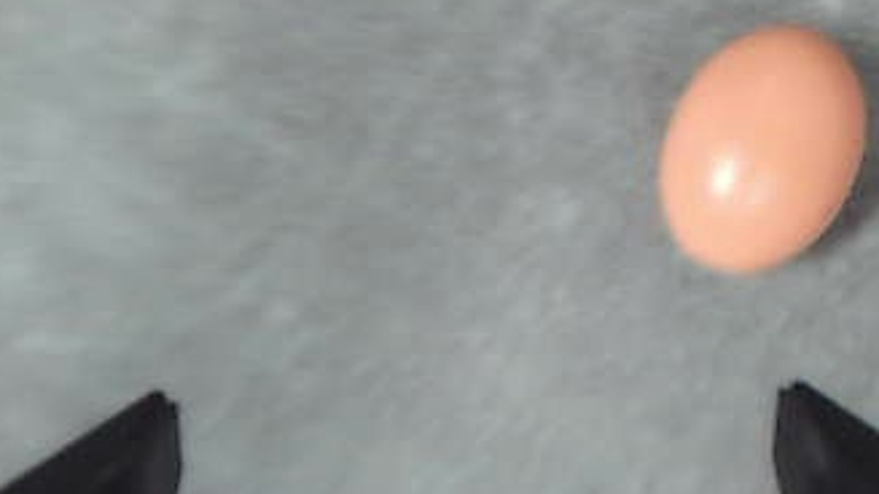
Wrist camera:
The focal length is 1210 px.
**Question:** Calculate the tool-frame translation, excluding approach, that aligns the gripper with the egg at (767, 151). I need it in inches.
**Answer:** Move 2.5 inches right and 1.1 inches down.

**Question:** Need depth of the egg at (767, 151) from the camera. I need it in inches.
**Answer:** 10.4 inches, roughly.

